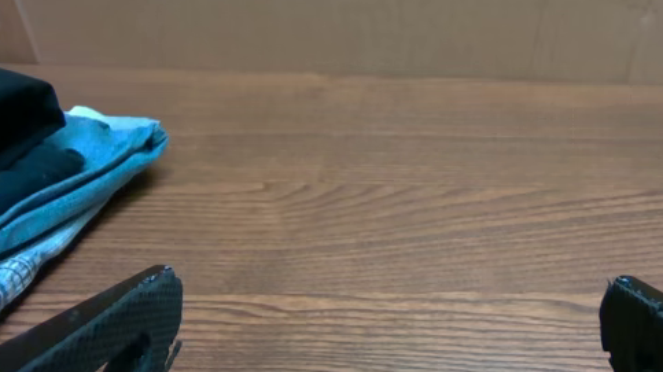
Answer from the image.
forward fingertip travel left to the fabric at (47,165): 17.8 centimeters
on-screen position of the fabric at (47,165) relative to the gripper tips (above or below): above
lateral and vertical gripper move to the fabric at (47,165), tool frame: left 22.7 centimeters / down 7.3 centimeters
